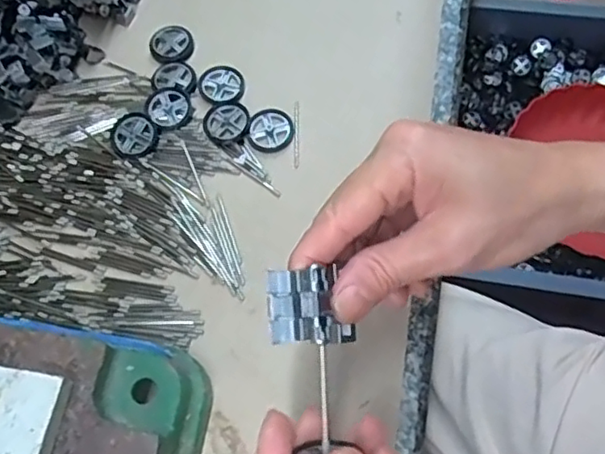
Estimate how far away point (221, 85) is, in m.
0.385
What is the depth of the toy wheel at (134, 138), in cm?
37.0
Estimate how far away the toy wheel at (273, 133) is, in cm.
37.0
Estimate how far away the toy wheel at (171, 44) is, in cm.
40.3
